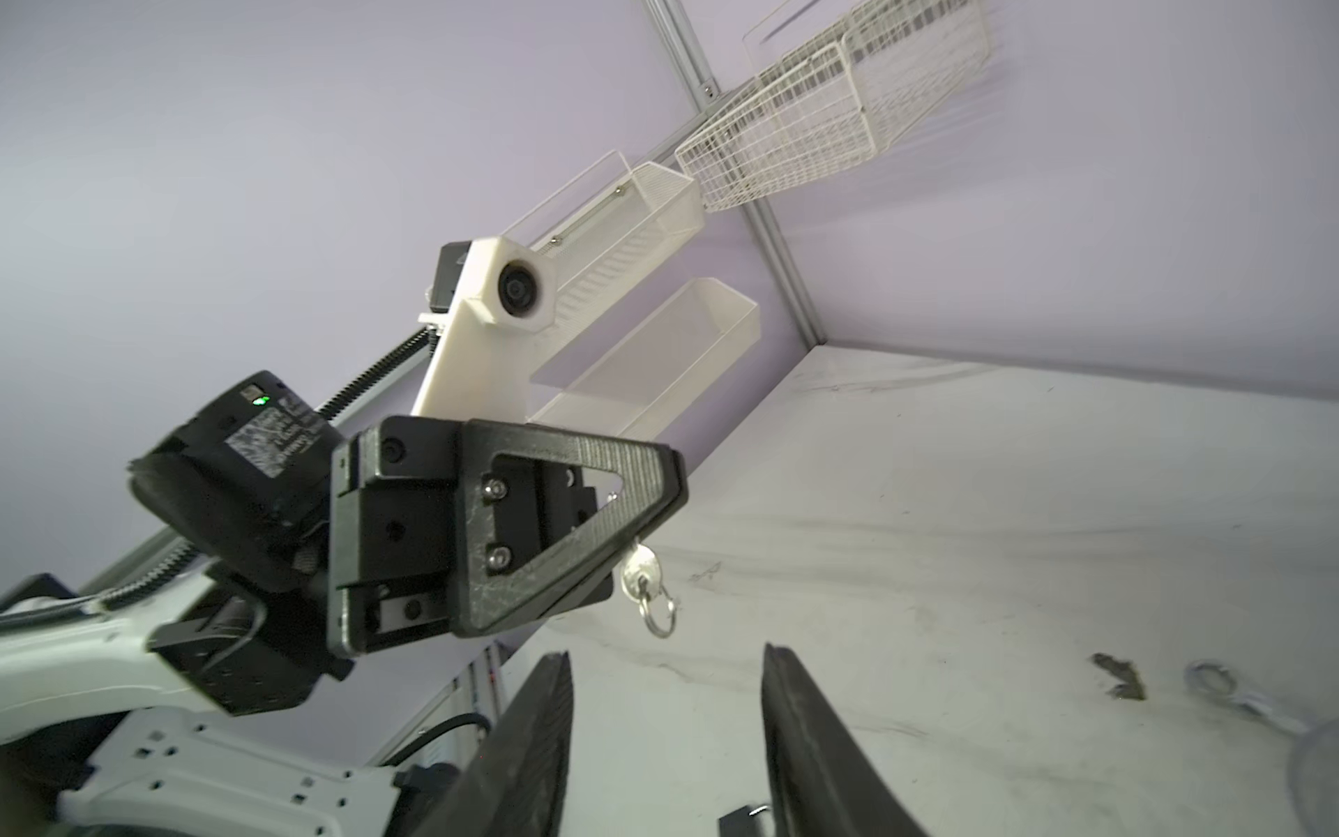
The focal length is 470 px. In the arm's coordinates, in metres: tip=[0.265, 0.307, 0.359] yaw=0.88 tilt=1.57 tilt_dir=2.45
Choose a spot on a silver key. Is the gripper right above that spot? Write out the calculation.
Silver key: pixel (640, 576)
Going straight down, the gripper lands: below the picture
Offset right in the picture ≈ -0.013 m
Offset up in the picture ≈ 0.041 m
Picture right, in the arm's axes = (cos(yaw), sin(yaw)) = (cos(0.88), sin(0.88)) = (0.637, 0.771)
Picture up, in the arm's axes = (-sin(yaw), cos(yaw)) = (-0.771, 0.637)
Move = offset right × picture right + offset up × picture up = -0.013 × (0.637, 0.771) + 0.041 × (-0.771, 0.637) = (-0.040, 0.016) m
New position = tip + move = (0.265, 0.307) + (-0.040, 0.016) = (0.225, 0.323) m
Distance to move = √((-0.040)² + 0.016²) = 0.043 m
Lined up (within 0.02 m)? 0.043 ≥ 0.02, so no
